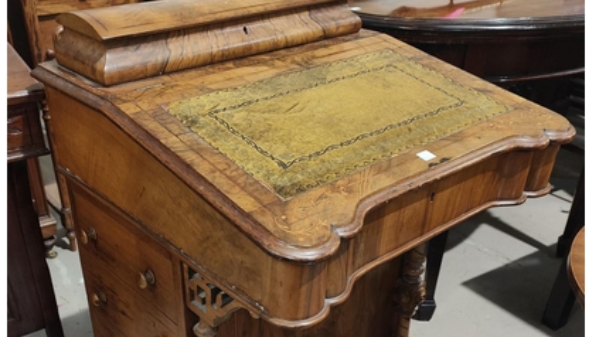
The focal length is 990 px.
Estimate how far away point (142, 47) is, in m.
1.250
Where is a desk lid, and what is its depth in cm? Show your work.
Location: (298, 145)
Opposite edges: (55, 132), (552, 157)
Apparent span = √((552 − 55)² + (157 − 132)²) = 498 px
Physical span ≈ 61.2 cm
Distance from the camera = focal length × physical span / apparent span = 990 × 61.2 / 498 = 121.7 cm
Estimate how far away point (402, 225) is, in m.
1.189
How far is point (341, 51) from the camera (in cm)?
139.2
